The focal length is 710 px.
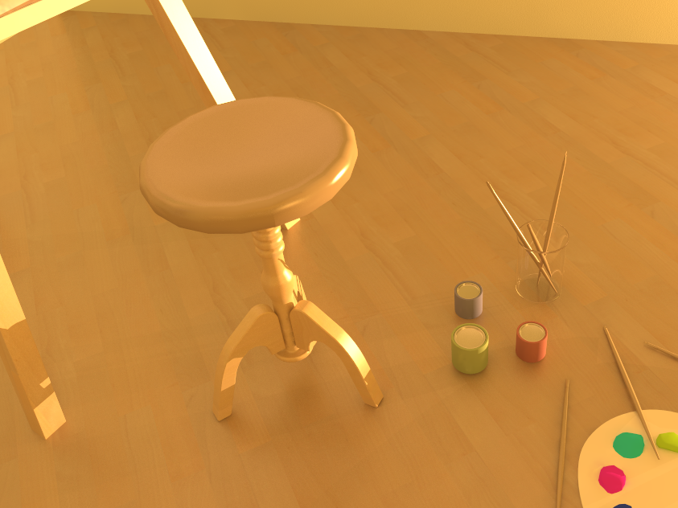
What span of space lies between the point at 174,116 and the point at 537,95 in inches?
46.8

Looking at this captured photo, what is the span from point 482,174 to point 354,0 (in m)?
1.14

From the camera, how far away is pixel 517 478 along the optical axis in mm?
1240

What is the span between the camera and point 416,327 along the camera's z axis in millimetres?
1537

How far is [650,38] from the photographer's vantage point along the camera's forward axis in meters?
2.39

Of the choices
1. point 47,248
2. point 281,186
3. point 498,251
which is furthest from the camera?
point 47,248

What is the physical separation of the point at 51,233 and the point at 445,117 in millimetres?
1190

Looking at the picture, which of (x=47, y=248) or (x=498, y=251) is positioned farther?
(x=47, y=248)

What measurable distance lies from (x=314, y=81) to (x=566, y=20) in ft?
2.99

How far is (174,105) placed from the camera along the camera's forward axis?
8.04 feet

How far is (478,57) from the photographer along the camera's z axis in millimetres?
2467

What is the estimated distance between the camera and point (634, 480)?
120cm

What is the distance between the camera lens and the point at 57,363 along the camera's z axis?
5.20 feet

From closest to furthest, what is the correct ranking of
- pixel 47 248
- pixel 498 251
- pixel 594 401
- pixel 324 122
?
pixel 324 122 → pixel 594 401 → pixel 498 251 → pixel 47 248

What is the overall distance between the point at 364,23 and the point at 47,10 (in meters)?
1.75

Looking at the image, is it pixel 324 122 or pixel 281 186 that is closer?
pixel 281 186

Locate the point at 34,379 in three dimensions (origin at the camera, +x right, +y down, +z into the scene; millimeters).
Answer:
(-583, 240, 1388)

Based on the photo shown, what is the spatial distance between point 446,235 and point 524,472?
67 centimetres

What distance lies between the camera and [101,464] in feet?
4.49

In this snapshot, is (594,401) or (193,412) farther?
(193,412)

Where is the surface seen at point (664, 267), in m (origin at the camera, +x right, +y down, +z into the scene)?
(0.73, 0.03, 1.58)

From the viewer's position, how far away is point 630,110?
209 centimetres

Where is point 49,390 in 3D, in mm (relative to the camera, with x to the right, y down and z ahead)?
(-566, 266, 1418)
